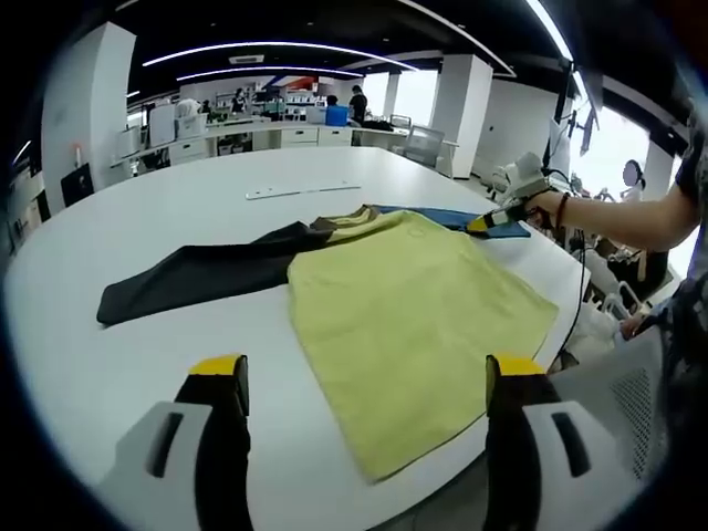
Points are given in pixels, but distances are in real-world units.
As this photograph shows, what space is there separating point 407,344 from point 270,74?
7179 millimetres

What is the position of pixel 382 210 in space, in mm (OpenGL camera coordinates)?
(37, 106, -486)

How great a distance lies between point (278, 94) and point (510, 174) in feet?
19.73

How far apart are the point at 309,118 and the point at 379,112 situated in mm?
4086

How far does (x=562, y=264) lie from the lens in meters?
0.43

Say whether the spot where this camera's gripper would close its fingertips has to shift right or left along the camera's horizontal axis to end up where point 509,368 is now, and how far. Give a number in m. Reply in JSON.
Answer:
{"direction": "right", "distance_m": 0.070}

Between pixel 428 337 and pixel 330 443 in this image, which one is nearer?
pixel 330 443

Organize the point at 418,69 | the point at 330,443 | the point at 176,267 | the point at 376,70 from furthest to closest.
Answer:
the point at 376,70 > the point at 418,69 > the point at 176,267 > the point at 330,443

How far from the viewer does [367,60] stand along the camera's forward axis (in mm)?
4750

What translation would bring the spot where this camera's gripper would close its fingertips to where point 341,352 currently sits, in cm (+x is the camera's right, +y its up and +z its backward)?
(-2.0, -3.8, -8.9)

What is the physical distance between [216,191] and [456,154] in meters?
4.36

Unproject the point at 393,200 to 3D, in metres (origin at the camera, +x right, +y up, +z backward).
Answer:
(0.070, 0.145, -0.551)

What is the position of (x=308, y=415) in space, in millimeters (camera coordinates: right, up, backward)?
(-46, -127, -158)

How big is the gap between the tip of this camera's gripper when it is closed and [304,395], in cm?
9.5

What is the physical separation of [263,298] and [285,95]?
19.781 feet

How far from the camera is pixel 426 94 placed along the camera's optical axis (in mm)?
4449

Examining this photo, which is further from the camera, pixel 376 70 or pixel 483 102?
pixel 376 70

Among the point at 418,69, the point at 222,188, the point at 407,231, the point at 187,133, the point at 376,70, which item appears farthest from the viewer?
the point at 376,70

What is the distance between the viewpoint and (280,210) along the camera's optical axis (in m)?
0.44

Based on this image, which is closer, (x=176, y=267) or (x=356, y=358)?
(x=356, y=358)

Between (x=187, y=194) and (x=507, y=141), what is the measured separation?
5.29 meters

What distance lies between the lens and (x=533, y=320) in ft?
0.89

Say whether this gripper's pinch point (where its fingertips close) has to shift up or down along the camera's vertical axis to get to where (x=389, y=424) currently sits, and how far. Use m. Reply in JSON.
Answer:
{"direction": "down", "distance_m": 0.085}

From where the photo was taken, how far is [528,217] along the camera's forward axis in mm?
336

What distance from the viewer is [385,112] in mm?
5600

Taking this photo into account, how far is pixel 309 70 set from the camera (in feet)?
16.03

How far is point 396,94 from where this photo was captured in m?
5.18
